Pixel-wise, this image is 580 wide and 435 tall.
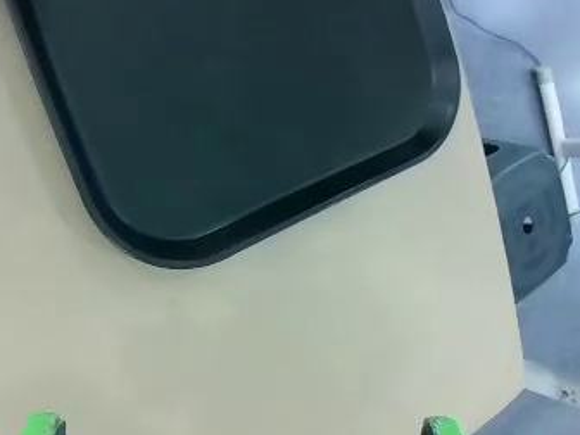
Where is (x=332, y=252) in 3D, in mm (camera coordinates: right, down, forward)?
(27, 22, 395)

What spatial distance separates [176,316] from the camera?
345mm

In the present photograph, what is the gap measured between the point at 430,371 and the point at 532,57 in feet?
5.166

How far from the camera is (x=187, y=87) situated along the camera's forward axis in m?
0.334

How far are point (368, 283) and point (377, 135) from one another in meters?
0.098

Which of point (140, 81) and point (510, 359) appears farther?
point (510, 359)

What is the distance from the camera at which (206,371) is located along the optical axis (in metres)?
0.356

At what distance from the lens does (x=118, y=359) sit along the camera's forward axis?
32.8cm

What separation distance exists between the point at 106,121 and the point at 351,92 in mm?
156

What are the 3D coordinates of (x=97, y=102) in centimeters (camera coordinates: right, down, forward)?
(-9.9, -6.1, 31.0)

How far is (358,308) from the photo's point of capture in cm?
40.9

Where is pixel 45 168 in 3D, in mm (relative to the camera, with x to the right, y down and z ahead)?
(-124, -27, 302)

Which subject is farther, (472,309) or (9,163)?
(472,309)

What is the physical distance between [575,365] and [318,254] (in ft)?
6.317

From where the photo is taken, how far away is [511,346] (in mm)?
498

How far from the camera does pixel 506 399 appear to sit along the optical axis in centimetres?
50.1

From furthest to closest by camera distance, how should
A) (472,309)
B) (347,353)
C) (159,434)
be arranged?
(472,309)
(347,353)
(159,434)

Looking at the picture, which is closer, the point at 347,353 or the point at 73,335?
the point at 73,335

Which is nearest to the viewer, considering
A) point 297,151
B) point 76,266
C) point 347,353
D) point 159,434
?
point 76,266

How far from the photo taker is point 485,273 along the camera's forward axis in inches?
18.56

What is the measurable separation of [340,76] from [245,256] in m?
0.126

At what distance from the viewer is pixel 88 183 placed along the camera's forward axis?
302mm

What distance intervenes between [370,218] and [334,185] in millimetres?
43
